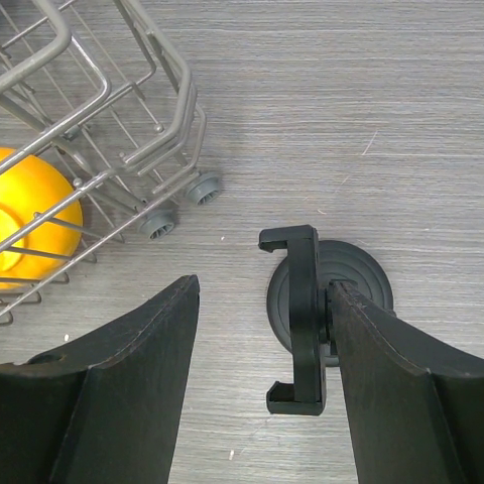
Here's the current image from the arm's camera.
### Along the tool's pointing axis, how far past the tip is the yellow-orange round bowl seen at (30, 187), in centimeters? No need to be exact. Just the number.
13

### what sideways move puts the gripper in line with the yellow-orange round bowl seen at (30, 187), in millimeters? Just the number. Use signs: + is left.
+169

